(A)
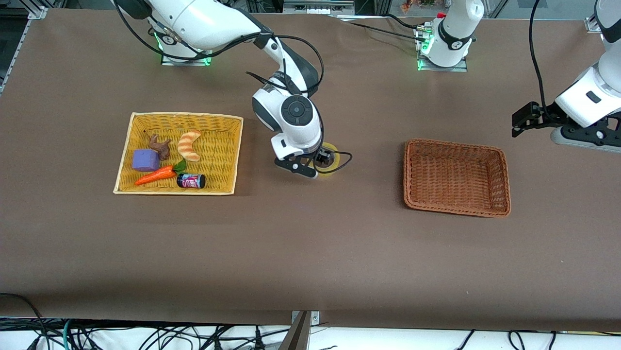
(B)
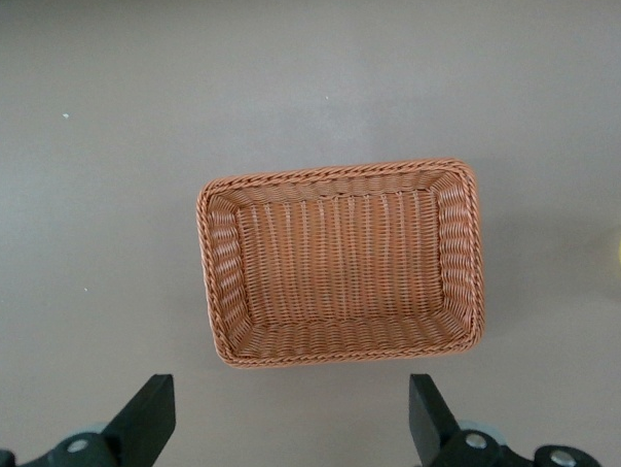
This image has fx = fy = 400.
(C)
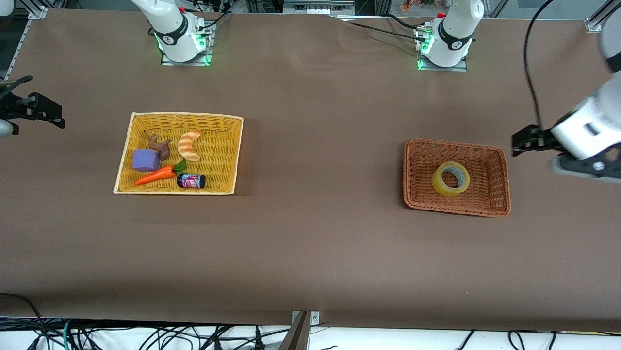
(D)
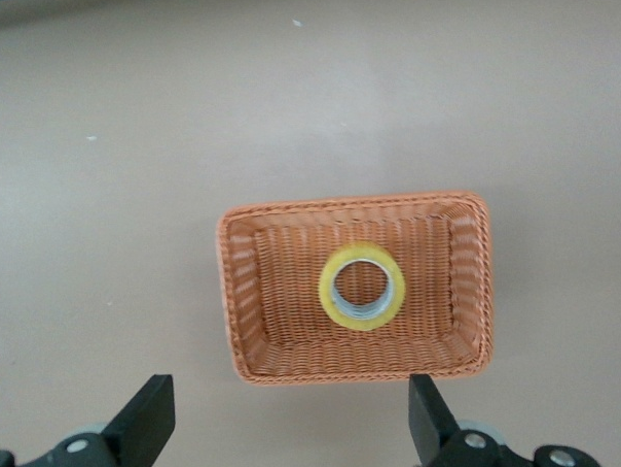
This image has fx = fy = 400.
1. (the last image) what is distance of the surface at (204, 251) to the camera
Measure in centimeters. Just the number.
58.3
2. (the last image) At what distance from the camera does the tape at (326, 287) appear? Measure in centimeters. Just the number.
54.5
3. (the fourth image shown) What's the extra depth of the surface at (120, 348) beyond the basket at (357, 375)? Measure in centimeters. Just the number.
9.6
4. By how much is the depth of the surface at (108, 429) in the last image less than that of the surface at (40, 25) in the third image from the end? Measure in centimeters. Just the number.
42.0
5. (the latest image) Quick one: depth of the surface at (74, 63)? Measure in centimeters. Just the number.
55.9
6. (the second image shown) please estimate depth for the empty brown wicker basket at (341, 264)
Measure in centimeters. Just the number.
54.7
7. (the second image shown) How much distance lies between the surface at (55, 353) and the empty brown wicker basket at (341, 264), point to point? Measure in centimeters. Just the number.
44.0
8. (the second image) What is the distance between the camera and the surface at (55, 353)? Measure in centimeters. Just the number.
58.9
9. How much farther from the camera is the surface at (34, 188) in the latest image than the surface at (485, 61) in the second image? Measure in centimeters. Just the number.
7.8
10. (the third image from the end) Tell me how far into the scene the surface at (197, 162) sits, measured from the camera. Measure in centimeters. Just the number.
54.7
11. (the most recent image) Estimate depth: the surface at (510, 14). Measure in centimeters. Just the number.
50.5
